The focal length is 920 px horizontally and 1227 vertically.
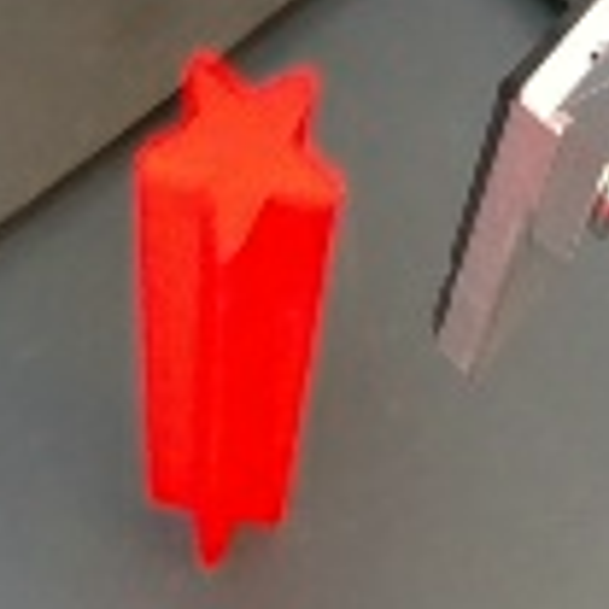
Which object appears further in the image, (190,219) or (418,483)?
(418,483)

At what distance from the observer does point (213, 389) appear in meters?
0.178

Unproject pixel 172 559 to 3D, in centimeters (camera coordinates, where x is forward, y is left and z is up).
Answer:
(23.1, 3.3, -4.8)

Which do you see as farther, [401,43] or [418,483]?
[401,43]

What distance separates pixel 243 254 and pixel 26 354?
0.391ft

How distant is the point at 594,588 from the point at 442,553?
0.038 m

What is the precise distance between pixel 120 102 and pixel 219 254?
0.457 ft

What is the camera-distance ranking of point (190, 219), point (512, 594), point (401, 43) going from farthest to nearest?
point (401, 43) > point (512, 594) > point (190, 219)

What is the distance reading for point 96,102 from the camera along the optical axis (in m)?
0.272

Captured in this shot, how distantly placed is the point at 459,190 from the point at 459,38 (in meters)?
0.052

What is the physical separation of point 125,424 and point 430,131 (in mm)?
125

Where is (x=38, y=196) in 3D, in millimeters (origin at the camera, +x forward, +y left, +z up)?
(264, 79, 24)

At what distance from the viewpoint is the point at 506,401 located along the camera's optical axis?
0.863ft

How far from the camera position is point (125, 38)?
27.5cm

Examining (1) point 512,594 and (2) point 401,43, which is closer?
(1) point 512,594

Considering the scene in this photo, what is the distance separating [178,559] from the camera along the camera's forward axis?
0.231 metres

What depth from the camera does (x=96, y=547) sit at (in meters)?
0.229

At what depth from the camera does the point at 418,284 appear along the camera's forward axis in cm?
27.6

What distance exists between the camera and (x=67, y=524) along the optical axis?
9.07 inches

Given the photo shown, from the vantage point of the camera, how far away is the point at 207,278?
0.529 feet

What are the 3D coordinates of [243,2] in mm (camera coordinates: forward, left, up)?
(300, 21, 75)

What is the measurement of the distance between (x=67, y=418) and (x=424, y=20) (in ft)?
0.545

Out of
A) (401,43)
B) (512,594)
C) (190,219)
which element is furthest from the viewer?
(401,43)
